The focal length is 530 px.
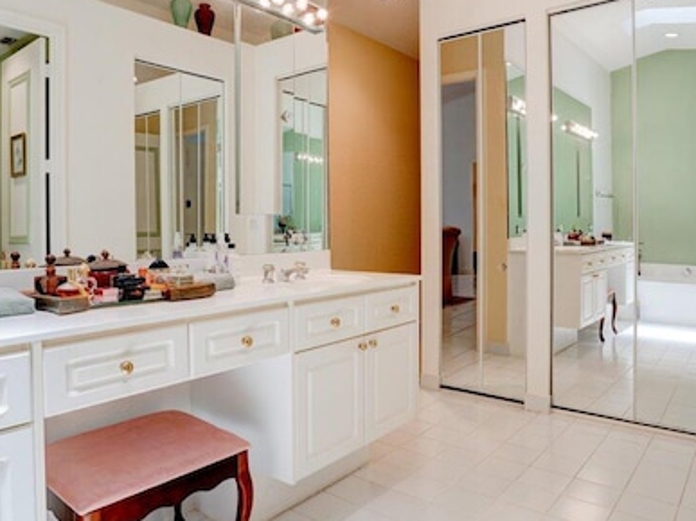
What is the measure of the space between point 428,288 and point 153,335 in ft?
8.26

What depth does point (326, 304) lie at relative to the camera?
2.02 metres

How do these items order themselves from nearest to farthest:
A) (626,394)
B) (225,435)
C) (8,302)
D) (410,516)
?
(8,302)
(225,435)
(410,516)
(626,394)

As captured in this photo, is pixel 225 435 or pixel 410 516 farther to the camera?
pixel 410 516

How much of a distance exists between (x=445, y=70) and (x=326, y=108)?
1.15 meters

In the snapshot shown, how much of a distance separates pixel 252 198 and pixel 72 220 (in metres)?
0.87

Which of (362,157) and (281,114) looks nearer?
(281,114)

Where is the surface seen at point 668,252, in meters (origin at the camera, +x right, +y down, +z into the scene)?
(1.77, -0.06, 3.04)

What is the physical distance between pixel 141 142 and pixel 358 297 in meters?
1.05

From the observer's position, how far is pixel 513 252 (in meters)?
3.45

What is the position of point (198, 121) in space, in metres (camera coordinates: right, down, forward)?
(-0.64, -0.60, 2.20)

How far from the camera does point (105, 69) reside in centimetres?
184

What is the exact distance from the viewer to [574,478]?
255cm

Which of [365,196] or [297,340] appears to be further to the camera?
[365,196]

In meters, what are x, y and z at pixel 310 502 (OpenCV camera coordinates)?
(-0.17, 1.01, 2.31)

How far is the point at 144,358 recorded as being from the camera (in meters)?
1.44

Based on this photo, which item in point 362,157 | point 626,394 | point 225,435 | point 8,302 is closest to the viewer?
point 8,302

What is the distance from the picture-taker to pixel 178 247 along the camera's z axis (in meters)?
2.15

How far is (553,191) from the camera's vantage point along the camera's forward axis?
3.26m

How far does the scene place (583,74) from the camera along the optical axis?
3184 mm

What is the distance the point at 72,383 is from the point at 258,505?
1.09 metres

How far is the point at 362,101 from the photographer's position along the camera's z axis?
481 centimetres

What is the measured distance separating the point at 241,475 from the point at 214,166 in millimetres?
1257
